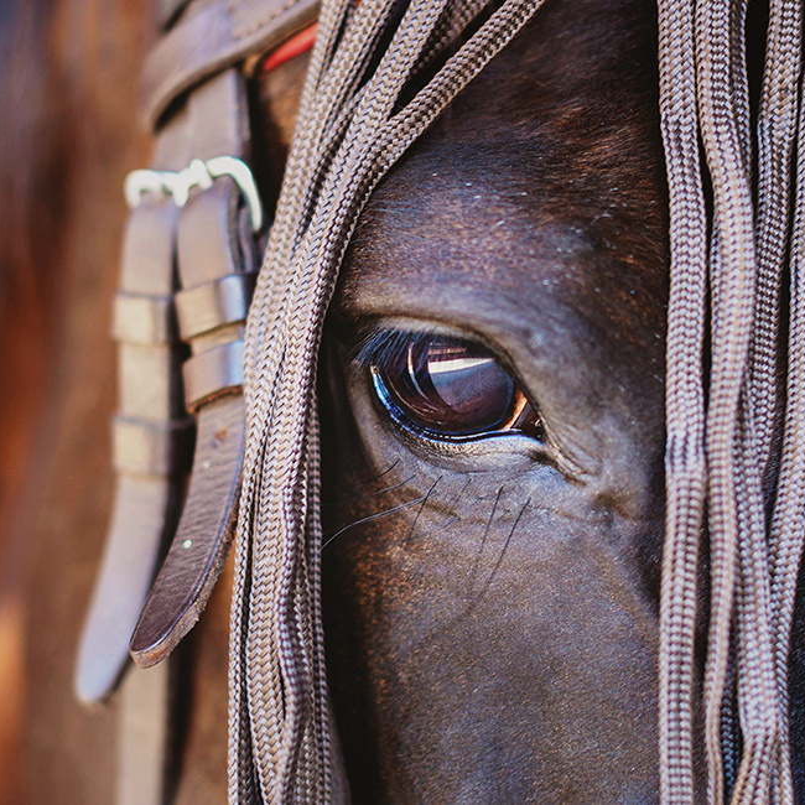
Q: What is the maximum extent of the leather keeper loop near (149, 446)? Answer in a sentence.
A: Lengthwise, the leather keeper loop near (149, 446) comes in at around 0.020 meters.
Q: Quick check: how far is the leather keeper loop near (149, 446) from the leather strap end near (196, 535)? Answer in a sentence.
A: The distance of the leather keeper loop near (149, 446) from the leather strap end near (196, 535) is about 0.044 meters.
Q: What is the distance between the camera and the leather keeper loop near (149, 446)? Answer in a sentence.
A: In this image, the depth of the leather keeper loop near (149, 446) is roughly 0.345 meters.
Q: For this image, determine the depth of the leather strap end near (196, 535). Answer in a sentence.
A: Judging by eye, the leather strap end near (196, 535) is 0.310 meters from the camera.
